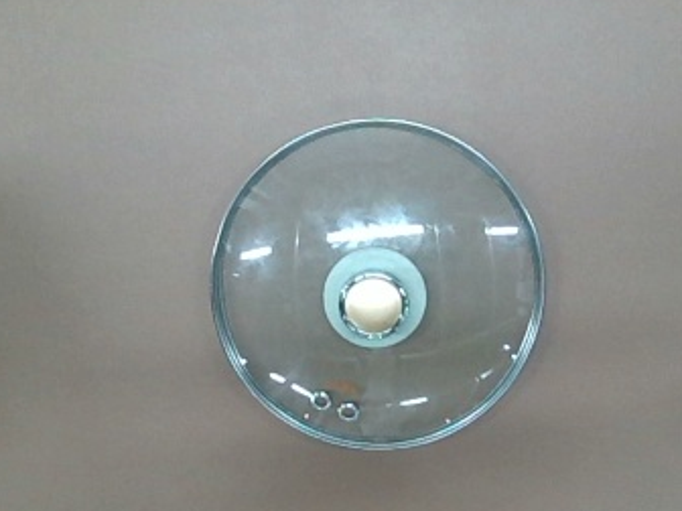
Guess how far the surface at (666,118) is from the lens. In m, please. Approximately 0.54 meters.
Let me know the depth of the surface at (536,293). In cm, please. Approximately 55 centimeters.
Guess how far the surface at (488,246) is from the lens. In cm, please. Approximately 55 centimeters.
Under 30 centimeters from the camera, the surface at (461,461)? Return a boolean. False
